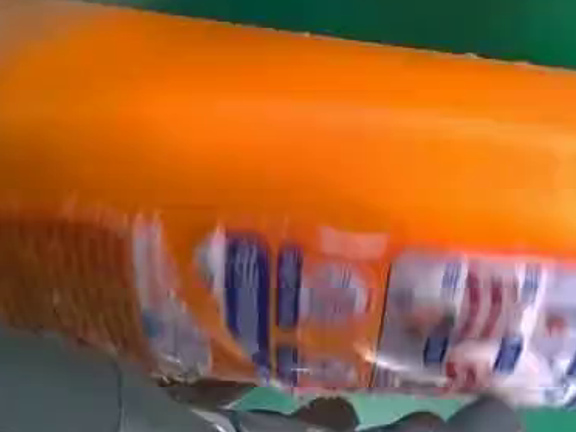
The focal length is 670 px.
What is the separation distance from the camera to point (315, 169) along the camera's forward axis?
12.9cm

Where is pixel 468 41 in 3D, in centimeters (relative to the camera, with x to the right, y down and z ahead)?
(4.8, -4.7, 17.8)

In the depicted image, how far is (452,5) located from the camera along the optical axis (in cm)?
17.3

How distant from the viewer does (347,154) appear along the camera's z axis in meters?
0.128

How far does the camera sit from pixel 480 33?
17.6 centimetres

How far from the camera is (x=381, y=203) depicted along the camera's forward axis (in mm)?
128

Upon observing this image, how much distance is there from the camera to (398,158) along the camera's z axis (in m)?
0.128

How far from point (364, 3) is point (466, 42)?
0.029 m

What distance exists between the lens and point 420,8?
6.91 inches

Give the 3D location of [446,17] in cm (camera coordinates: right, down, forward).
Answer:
(4.2, -5.2, 17.5)

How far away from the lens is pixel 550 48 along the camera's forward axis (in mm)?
174
